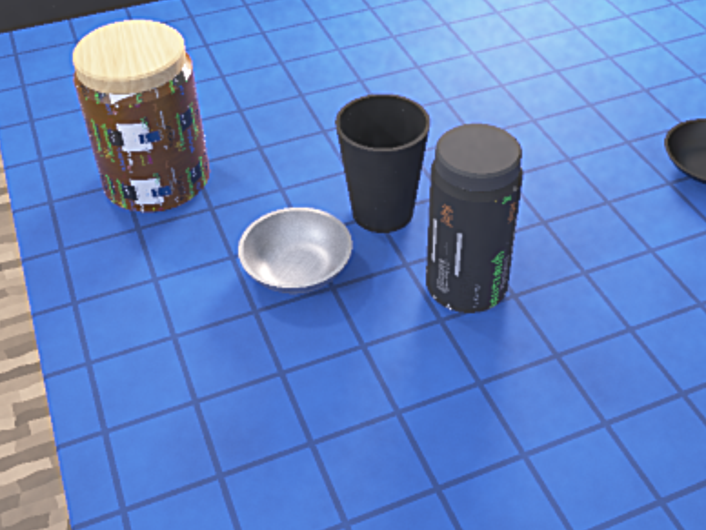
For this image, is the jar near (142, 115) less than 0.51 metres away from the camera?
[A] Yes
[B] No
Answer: [B]
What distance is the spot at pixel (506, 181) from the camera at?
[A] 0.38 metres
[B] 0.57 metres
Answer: [B]
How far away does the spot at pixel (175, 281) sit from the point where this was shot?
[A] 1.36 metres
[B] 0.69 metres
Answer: [B]
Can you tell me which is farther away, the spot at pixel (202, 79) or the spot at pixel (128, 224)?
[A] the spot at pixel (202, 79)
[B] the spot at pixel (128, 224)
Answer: [A]
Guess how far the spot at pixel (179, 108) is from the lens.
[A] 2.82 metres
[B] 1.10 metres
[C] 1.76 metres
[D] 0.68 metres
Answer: [D]
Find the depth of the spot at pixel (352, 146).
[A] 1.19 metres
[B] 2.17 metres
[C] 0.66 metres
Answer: [C]
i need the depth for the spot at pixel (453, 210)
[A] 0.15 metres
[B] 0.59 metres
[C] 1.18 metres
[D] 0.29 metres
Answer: [B]
